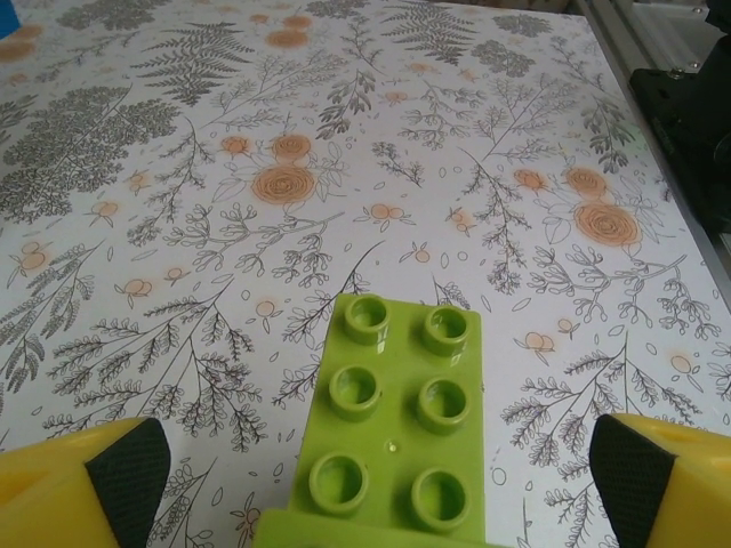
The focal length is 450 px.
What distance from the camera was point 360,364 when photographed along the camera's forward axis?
0.081 metres

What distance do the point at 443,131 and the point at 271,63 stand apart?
0.172m

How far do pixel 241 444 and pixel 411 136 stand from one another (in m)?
0.238

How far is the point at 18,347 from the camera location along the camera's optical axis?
0.660 feet

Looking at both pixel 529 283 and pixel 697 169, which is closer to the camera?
pixel 529 283

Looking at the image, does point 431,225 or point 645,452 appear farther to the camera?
point 431,225

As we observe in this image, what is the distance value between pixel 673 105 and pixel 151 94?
412 mm

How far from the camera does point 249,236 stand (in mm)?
252

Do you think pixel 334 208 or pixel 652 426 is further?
pixel 334 208

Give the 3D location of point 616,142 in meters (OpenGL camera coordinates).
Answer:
(0.186, 0.100, -0.332)

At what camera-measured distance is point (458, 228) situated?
0.264m

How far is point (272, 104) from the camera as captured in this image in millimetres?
345

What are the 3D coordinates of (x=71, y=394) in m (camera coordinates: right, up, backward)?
(-0.127, -0.051, -0.188)

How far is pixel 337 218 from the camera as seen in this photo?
0.265 meters

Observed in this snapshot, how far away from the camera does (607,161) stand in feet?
1.033

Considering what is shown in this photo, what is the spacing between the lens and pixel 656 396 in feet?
0.654

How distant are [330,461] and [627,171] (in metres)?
0.319

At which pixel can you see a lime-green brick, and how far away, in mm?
(394, 417), 80 mm
